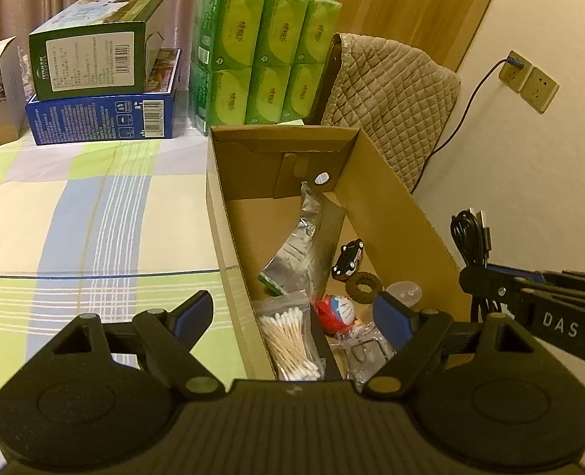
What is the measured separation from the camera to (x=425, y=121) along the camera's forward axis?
2.514ft

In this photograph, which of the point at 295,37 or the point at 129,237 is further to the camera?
the point at 295,37

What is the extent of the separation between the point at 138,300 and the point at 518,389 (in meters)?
0.362

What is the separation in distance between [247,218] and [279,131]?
131mm

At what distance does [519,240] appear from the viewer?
0.624m

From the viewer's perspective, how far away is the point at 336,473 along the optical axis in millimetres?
39

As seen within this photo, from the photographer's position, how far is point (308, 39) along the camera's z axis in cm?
47.6

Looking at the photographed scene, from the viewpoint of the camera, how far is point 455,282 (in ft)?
0.957

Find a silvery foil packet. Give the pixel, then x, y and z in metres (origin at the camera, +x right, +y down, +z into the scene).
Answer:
(298, 257), at (0.007, 0.022, 0.356)

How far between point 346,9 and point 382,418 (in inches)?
28.43

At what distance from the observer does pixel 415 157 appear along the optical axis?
0.860 metres

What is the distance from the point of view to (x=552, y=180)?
1.692ft

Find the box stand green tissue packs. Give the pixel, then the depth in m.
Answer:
[265, 52], 0.453 m

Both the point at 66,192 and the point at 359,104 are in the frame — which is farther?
the point at 359,104

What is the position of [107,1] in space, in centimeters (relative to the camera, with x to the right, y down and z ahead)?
(-35.1, -43.7, 37.8)

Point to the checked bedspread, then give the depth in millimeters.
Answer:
(73, 223), 357 millimeters

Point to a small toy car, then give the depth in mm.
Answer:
[347,263], 398 mm

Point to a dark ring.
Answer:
(365, 286)

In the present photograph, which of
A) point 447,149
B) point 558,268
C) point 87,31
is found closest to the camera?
point 87,31

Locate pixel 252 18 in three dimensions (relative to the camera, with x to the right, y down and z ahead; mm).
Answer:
(-63, -334, 388)

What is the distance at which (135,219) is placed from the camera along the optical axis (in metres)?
0.391

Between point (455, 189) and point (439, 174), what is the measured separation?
0.256ft
